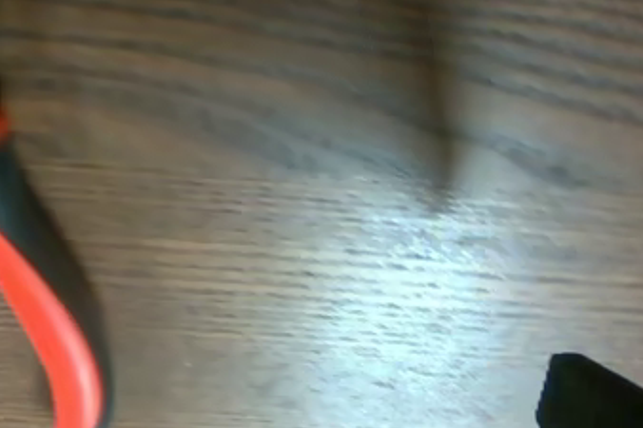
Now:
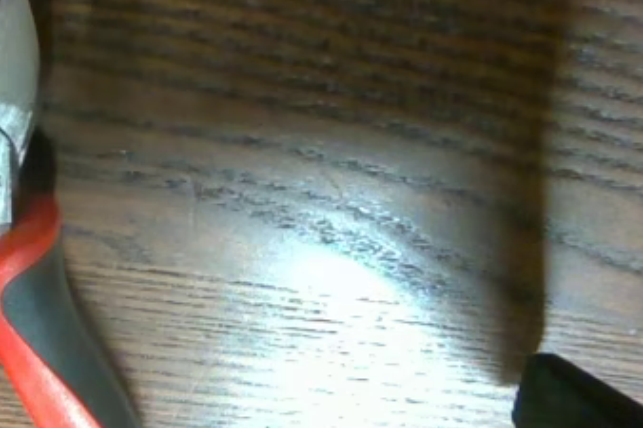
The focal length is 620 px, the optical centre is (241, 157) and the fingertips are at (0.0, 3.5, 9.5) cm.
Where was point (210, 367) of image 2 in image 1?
[154, 249]
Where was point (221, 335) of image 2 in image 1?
[156, 218]
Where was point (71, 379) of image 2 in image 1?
[31, 255]
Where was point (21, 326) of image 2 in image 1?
out of view
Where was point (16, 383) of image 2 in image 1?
out of view
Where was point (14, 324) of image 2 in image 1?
out of view
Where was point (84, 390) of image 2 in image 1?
[40, 260]
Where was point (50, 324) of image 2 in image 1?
[4, 202]
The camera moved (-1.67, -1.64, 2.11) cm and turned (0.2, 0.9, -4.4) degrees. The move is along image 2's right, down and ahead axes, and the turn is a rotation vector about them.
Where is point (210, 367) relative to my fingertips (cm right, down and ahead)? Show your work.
Same point in image 1: (154, 249)
Lens distortion: small
With the camera's turn undone = (154, 249) rotated by (-0.2, -0.9, 4.4) degrees = (137, 244)
Parallax in y = 244 - 367 = -123 px
Pixels from centre = 244 - 157 = 87 px
Depth = (focal length * move down - pixels from centre * move ahead) / parallax = (620 * (-1.64) - 87 * 2.11) / (-123) = (-1016.8 - 183.57) / (-123) = -1200.37 / (-123) = 9.8 cm
Right of the camera = (x - centre x) * depth / focal length = (210 - 241) * 9.8 / 620 = -0.5 cm
Down from the camera = (y - centre y) * depth / focal length = (367 - 157) * 9.8 / 620 = 3.3 cm
Offset = (right, down, depth) - fingertips = (-0.5, 3.3, 9.8) - (0.0, 3.5, 9.5) = (-0.5, -0.2, 0.3) cm
Would closing now pinch that exact spot? yes
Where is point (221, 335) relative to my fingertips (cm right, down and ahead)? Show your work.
Same point in image 1: (156, 218)
Lens distortion: small
With the camera's turn undone = (156, 218) rotated by (-0.2, -0.9, 4.4) degrees = (142, 213)
Parallax in y = 213 - 335 = -122 px
Pixels from centre = 213 - 157 = 56 px
Depth = (focal length * move down - pixels from centre * move ahead) / parallax = (620 * (-1.64) - 56 * 2.11) / (-122) = (-1016.8 - 118.16) / (-122) = -1134.96 / (-122) = 9.3 cm
Right of the camera = (x - centre x) * depth / focal length = (221 - 241) * 9.3 / 620 = -0.3 cm
Down from the camera = (y - centre y) * depth / focal length = (335 - 157) * 9.3 / 620 = 2.7 cm
Offset = (right, down, depth) - fingertips = (-0.3, 2.7, 9.3) - (0.0, 3.5, 9.5) = (-0.3, -0.8, -0.2) cm
Would closing now pinch that exact spot? yes
